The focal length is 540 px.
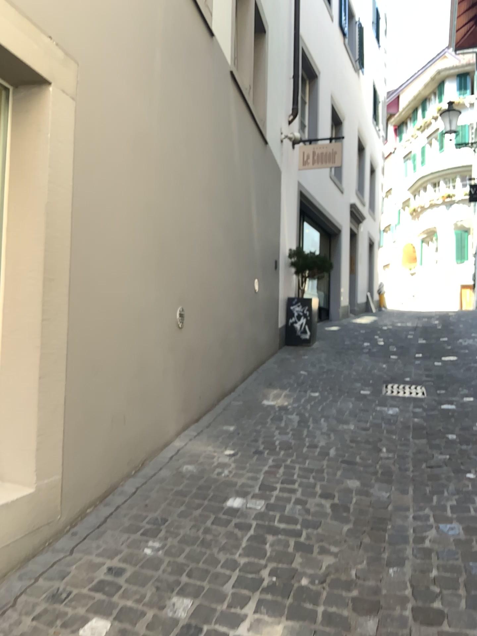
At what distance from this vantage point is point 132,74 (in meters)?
2.97

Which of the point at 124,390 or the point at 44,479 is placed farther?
the point at 124,390

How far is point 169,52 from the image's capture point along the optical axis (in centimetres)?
351

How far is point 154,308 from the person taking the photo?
3.37m

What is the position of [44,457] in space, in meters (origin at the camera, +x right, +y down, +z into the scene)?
(-0.83, 0.60, 2.29)

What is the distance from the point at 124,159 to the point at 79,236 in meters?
0.63

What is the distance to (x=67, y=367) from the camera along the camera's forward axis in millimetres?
2459

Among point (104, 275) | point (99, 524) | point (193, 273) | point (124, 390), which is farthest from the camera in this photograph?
point (193, 273)

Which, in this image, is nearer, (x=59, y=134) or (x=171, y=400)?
(x=59, y=134)

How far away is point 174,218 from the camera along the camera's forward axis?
12.1 feet

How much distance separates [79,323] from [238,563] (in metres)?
1.29

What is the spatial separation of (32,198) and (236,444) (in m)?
2.10

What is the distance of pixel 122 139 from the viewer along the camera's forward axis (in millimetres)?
2893

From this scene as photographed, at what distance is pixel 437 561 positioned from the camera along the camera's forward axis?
220cm

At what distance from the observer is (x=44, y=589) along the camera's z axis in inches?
78.9

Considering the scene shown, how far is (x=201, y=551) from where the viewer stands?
2.28m

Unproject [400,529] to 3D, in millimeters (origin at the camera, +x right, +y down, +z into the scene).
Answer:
(741, 984, 2477)

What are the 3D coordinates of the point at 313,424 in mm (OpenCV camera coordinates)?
(564, 834, 4117)

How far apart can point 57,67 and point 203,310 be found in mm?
2410

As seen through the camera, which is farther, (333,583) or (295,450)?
(295,450)

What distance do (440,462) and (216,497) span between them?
1423 mm

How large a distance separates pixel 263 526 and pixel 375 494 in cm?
71

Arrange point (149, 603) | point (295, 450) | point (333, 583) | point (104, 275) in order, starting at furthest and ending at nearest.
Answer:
1. point (295, 450)
2. point (104, 275)
3. point (333, 583)
4. point (149, 603)
